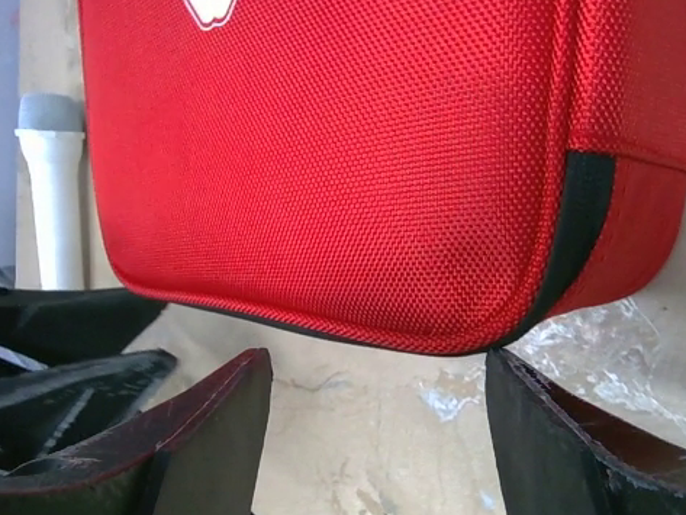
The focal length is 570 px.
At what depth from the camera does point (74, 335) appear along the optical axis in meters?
0.306

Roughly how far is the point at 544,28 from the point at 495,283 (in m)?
0.055

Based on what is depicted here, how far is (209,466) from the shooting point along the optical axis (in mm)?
96

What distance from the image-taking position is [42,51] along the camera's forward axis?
1.792ft

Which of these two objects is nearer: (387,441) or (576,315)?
(576,315)

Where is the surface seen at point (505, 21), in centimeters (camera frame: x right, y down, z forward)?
(3.4, -5.0, 12.1)

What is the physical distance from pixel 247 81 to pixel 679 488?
0.155 metres

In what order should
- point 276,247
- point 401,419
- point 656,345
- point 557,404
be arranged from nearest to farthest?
1. point 557,404
2. point 276,247
3. point 656,345
4. point 401,419

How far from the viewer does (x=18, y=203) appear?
62.1 centimetres

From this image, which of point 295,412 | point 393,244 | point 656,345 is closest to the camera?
point 393,244

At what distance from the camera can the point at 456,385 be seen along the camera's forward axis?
25.3cm

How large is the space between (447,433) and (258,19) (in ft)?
0.618

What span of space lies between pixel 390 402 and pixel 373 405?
0.040 feet

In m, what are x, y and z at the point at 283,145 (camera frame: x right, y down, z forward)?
(-0.017, -0.032, 0.167)

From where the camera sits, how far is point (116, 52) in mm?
226

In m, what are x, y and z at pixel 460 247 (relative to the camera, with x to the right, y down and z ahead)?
(0.027, -0.002, 0.132)

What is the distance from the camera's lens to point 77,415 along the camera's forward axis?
261 mm

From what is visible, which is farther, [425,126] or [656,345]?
[656,345]

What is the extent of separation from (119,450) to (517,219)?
8.9 cm

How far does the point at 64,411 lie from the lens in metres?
0.258

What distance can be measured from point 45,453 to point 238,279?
0.148 m

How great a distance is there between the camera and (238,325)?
366 mm

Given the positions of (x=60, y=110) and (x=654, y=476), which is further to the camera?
(x=60, y=110)
